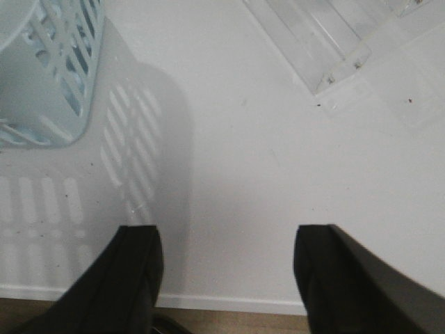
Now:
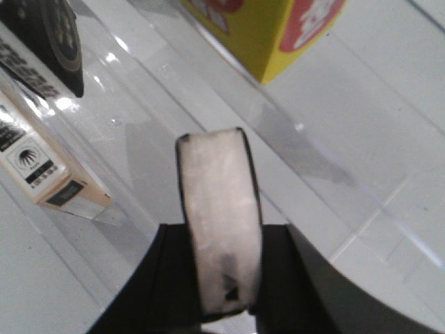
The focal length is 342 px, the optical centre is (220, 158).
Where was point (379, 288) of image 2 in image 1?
out of view
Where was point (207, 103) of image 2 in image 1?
out of view
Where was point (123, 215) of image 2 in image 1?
out of view
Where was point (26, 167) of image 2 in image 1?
out of view
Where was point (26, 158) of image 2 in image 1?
out of view
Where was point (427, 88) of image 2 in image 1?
out of view
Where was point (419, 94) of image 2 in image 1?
out of view
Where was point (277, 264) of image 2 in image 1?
on the gripper
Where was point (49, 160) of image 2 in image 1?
out of view
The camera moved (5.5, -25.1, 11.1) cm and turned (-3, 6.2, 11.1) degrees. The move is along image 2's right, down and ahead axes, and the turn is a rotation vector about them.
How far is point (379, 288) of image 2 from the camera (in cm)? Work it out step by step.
In image 1: out of view, so can't triangulate
Depth by eye ≈ 25.0 cm
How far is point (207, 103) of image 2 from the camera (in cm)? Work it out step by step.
In image 1: out of view, so can't triangulate
Depth by eye ≈ 27.4 cm
